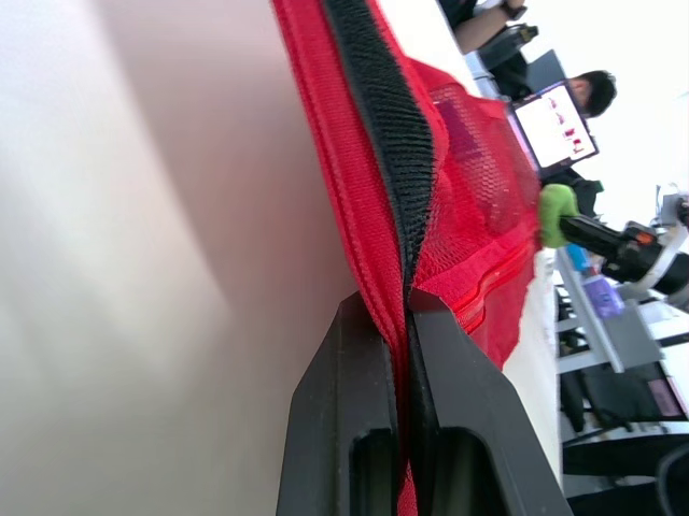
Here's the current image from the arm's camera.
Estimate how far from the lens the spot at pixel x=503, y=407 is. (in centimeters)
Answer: 6.1
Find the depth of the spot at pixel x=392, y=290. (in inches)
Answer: 2.9
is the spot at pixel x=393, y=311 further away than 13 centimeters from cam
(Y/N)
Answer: N.
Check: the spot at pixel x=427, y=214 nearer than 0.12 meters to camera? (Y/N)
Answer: Y.
